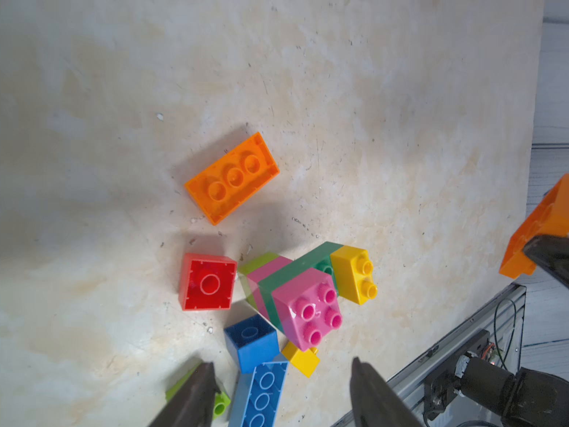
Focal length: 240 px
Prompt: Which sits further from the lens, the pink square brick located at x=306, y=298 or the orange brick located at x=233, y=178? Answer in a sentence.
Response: Given the orange brick located at x=233, y=178 and the pink square brick located at x=306, y=298, the farther one from the lens is the orange brick.

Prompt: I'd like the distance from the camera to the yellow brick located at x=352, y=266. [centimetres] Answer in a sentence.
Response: The depth of the yellow brick located at x=352, y=266 is 15.2 centimetres.

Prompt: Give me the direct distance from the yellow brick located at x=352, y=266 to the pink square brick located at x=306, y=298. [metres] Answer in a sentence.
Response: Measured in 3D, the distance from the yellow brick located at x=352, y=266 to the pink square brick located at x=306, y=298 is 0.039 metres.

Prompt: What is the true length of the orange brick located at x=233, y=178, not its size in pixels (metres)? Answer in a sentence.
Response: The span of the orange brick located at x=233, y=178 along its longest direction is 0.063 metres.

